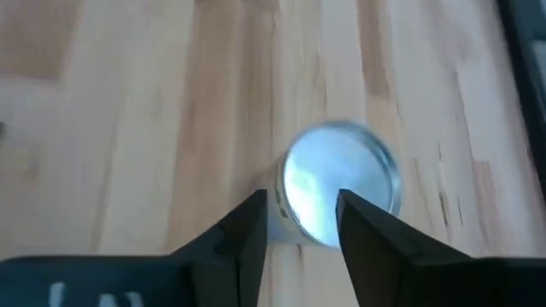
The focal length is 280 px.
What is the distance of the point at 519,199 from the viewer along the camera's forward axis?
30.3 centimetres

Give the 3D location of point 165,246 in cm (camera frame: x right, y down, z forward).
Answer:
(-7.7, 6.4, 19.4)

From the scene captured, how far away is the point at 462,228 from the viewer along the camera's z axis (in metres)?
0.27

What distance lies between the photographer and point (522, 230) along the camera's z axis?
0.29 m

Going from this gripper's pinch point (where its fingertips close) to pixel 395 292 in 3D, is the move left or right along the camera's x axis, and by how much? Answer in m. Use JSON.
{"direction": "right", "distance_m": 0.017}

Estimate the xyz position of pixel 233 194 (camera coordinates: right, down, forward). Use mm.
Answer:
(-32, 30, 217)

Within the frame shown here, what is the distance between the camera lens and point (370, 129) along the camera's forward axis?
0.27m

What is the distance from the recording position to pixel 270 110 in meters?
0.25

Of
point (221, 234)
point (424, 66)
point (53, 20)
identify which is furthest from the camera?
point (424, 66)

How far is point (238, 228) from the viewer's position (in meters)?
0.07

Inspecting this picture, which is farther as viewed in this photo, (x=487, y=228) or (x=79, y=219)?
(x=487, y=228)

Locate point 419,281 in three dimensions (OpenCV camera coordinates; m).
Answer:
(0.029, 0.025, 0.055)

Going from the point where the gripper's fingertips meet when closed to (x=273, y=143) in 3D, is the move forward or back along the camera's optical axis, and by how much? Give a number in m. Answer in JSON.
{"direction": "forward", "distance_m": 0.129}

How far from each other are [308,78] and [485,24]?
29.1 cm

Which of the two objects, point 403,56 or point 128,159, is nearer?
point 128,159

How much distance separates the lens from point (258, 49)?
26.0 centimetres

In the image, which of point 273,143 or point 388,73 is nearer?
point 273,143

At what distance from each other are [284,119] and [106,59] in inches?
5.96

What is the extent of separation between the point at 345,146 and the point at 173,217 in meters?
0.14

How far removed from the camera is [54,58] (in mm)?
206

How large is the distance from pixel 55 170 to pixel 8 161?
1.09 inches

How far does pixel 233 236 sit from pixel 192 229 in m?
0.15

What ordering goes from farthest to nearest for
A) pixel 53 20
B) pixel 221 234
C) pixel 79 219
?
pixel 53 20
pixel 79 219
pixel 221 234

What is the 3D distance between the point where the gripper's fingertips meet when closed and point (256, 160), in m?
0.12

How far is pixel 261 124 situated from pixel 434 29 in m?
0.26

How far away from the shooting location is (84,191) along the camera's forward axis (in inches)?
7.44

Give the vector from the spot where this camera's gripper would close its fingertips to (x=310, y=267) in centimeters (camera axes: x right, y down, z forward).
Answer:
(1.8, 7.0, 11.0)
